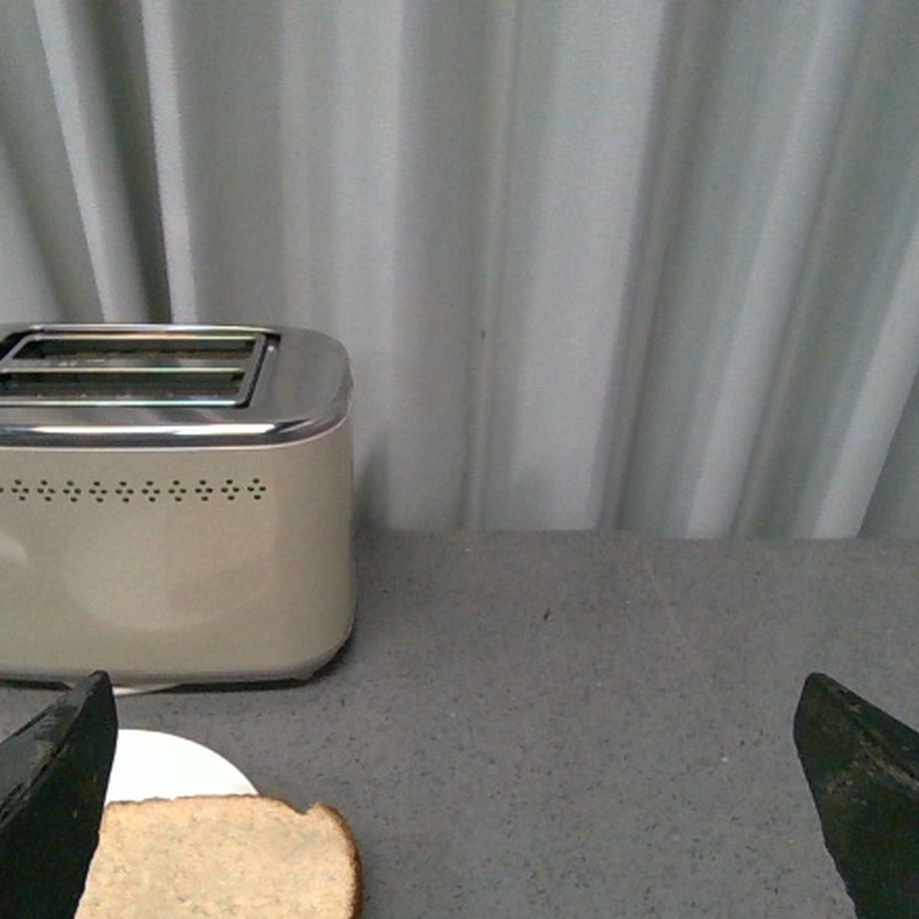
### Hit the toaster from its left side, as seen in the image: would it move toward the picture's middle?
yes

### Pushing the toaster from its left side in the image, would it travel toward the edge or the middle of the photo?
the middle

